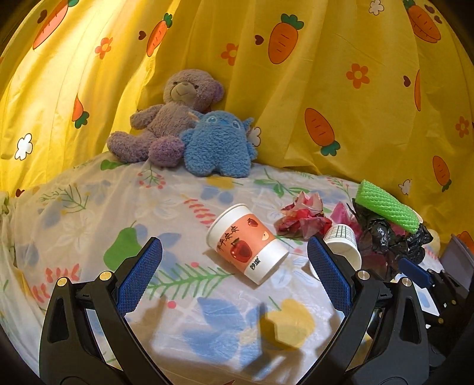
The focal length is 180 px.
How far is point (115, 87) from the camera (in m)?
0.398
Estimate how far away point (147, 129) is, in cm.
50.5
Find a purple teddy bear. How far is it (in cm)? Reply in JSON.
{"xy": [169, 118], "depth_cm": 48.3}
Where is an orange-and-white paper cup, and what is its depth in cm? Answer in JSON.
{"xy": [247, 241], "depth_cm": 18.0}
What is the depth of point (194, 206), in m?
0.311
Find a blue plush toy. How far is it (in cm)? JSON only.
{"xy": [218, 145], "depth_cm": 41.2}
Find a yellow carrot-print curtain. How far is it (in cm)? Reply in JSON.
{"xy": [326, 88], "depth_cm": 42.2}
